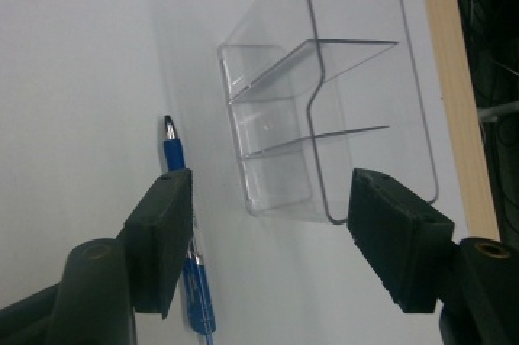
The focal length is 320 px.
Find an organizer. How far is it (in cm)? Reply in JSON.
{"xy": [325, 106], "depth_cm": 26.5}
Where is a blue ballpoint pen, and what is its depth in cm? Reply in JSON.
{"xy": [199, 309], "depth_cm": 19.8}
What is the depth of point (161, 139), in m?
0.21
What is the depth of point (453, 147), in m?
0.37
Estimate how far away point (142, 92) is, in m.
0.20
